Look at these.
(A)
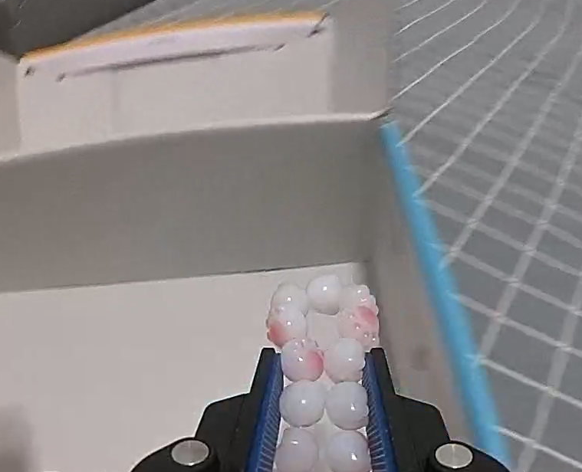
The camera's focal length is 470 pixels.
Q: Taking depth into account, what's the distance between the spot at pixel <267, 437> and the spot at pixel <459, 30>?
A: 28 inches
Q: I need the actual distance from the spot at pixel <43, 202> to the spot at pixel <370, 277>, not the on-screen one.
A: 9 inches
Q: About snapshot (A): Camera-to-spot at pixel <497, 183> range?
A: 15 inches
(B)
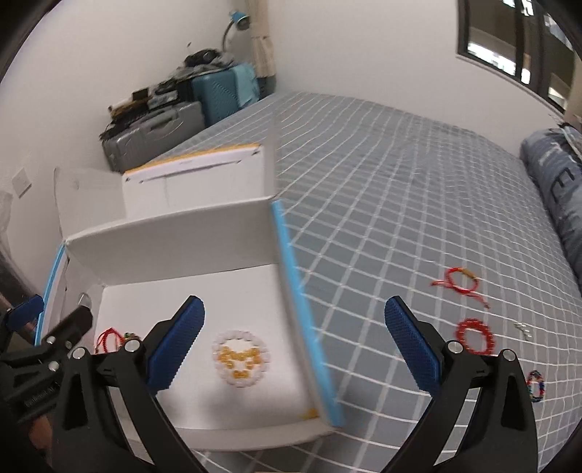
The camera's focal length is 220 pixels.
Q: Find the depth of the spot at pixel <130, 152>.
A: 24 inches
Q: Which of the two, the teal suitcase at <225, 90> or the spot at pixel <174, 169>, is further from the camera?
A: the teal suitcase at <225, 90>
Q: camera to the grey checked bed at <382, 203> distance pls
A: 18 inches
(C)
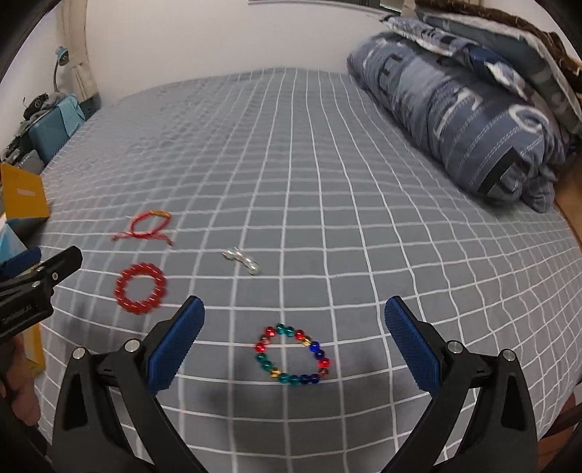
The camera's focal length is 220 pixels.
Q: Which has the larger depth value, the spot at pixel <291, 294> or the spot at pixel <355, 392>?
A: the spot at pixel <291, 294>
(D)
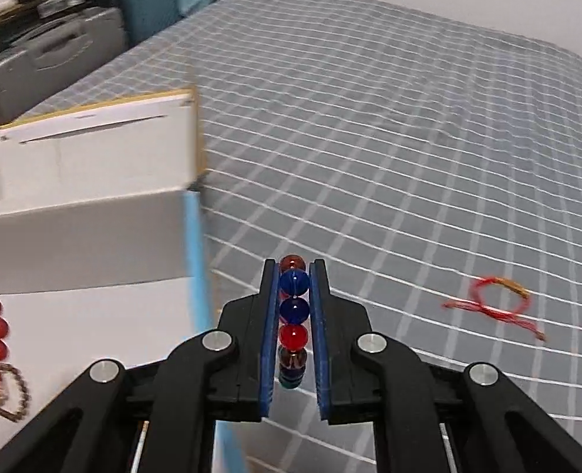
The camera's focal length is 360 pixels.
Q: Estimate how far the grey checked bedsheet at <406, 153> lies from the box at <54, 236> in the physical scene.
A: 19 inches
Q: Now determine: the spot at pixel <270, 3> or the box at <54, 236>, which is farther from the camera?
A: the spot at pixel <270, 3>
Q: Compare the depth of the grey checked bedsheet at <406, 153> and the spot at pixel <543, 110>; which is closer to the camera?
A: the grey checked bedsheet at <406, 153>
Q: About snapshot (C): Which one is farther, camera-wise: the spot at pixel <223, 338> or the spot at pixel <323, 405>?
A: the spot at pixel <223, 338>
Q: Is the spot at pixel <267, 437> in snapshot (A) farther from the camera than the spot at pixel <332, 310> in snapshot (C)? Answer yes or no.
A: no
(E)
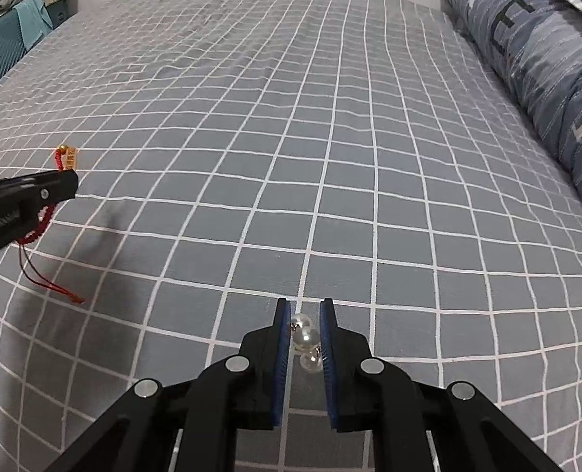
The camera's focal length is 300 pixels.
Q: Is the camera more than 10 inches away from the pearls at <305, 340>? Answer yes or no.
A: no
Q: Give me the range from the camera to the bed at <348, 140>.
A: 12 inches
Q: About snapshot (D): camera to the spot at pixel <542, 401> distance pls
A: 10 inches
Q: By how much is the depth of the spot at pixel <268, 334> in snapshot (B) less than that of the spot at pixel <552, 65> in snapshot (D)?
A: 18 inches
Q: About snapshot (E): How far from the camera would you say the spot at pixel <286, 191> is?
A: 10 inches
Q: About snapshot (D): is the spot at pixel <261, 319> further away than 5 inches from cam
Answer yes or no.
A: no
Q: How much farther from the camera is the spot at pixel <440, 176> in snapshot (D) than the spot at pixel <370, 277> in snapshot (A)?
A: 7 inches
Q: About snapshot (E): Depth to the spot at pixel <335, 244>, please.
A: 9 inches
